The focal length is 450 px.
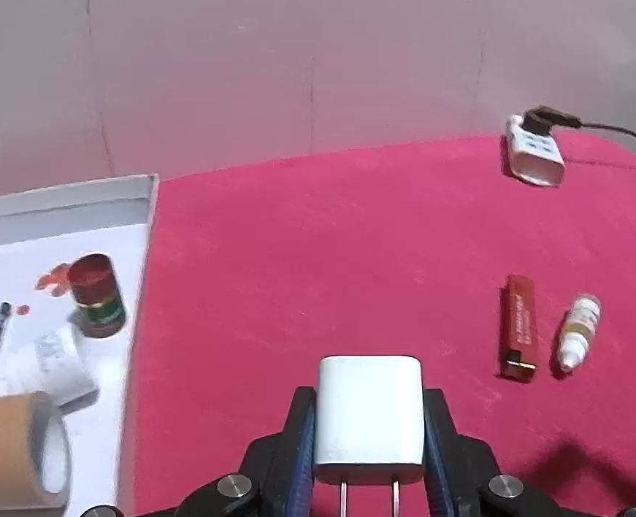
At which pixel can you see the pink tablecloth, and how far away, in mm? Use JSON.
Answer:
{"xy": [342, 271], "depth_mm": 289}

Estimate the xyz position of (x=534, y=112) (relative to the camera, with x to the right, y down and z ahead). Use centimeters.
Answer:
(23.0, -16.4, 43.1)

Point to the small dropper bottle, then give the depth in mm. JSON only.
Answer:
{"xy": [580, 330], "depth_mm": 221}

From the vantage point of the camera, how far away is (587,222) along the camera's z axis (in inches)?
13.72

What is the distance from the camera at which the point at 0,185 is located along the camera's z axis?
0.334m

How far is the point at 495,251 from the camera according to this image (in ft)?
1.013

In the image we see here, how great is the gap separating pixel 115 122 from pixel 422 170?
0.284 m

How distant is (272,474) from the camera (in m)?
0.080

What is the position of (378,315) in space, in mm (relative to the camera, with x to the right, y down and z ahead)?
(35, 33, 257)

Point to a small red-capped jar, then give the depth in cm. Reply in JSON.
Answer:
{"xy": [97, 293], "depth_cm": 22.4}

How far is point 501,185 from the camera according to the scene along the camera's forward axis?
15.51 inches

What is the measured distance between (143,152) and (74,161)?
0.065m

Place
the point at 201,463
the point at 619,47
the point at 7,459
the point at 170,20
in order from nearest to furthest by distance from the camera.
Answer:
1. the point at 7,459
2. the point at 201,463
3. the point at 170,20
4. the point at 619,47

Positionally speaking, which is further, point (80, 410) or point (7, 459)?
point (80, 410)

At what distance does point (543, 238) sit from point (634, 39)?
0.454m

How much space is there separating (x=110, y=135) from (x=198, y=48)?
10.6cm

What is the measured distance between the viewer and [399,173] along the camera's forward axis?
40.5 cm

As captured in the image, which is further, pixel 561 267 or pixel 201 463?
pixel 561 267

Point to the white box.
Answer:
(136, 285)

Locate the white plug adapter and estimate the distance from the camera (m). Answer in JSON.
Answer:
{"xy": [369, 420], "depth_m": 0.095}

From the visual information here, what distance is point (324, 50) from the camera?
0.383 m

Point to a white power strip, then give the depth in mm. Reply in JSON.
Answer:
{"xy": [534, 158], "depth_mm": 391}

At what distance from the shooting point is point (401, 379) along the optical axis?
0.331 ft
